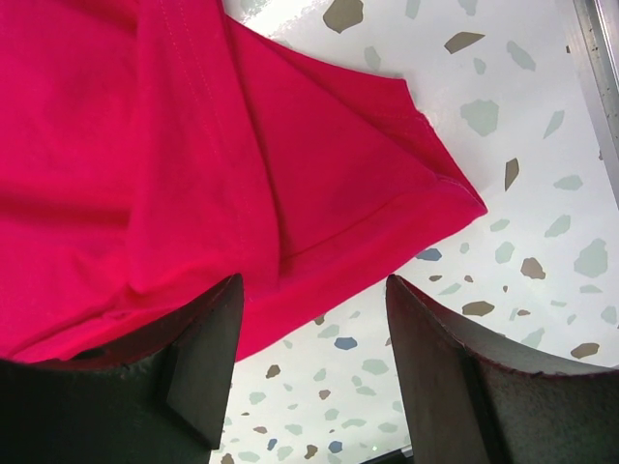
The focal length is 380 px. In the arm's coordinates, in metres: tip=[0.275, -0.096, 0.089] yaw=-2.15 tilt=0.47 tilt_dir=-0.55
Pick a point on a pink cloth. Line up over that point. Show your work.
Pink cloth: at (184, 154)
Going straight down, the gripper lands at: (317, 217)
Error right in the picture ~ -0.070 m
Error up in the picture ~ 0.037 m
Picture right, in the arm's axes = (cos(yaw), sin(yaw)) = (cos(-2.15), sin(-2.15)) = (-0.547, -0.837)
Picture up, in the arm's axes = (-sin(yaw), cos(yaw)) = (0.837, -0.547)
Move = error right * picture right + error up * picture up = -0.070 * (-0.547, -0.837) + 0.037 * (0.837, -0.547) = (0.069, 0.038) m
New position = tip + move = (0.275, -0.096) + (0.069, 0.038) = (0.344, -0.058) m
Length of the move = sqrt(0.069**2 + 0.038**2) = 0.079 m
Lined up already (within 0.02 m)? 0.079 >= 0.02, so no
